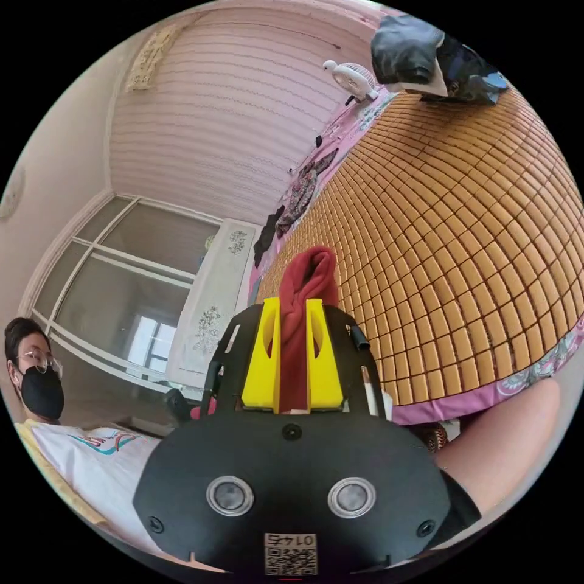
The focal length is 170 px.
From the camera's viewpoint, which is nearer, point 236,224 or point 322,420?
point 322,420

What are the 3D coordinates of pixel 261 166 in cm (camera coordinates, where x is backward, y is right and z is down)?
(-157.8, -33.9, -148.4)

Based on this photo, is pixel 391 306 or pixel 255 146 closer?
pixel 391 306

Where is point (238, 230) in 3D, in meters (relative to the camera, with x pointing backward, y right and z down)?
(-2.057, -0.692, -0.875)

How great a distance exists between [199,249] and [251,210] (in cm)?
86.0

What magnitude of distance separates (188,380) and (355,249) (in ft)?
4.577

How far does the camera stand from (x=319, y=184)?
32.22 inches

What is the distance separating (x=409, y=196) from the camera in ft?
0.913

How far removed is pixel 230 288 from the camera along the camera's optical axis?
5.289 ft

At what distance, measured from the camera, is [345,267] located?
0.448 meters

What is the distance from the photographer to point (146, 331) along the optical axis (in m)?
1.307

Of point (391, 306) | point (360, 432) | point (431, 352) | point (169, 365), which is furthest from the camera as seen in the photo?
point (169, 365)

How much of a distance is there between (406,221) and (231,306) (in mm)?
1488

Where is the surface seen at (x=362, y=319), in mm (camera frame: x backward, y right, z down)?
(-340, 151, 45)

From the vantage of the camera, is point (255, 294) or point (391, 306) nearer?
point (391, 306)

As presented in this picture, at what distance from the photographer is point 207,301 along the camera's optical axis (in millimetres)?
1451

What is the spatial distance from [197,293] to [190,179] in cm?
151.6

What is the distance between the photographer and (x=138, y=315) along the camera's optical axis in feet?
4.334

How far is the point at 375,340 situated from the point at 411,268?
14.9cm

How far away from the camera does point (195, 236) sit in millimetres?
2008

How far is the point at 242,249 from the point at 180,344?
1.249 metres

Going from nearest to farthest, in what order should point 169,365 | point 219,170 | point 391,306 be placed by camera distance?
point 391,306 → point 169,365 → point 219,170

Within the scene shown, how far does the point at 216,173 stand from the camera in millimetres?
1599
